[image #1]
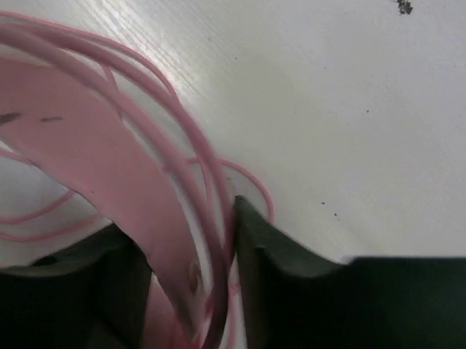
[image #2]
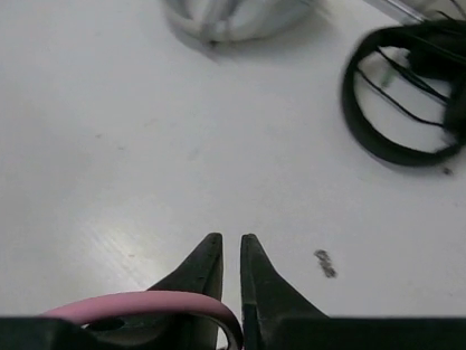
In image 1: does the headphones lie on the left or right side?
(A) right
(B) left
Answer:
(B)
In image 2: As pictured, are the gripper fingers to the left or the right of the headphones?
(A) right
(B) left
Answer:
(B)
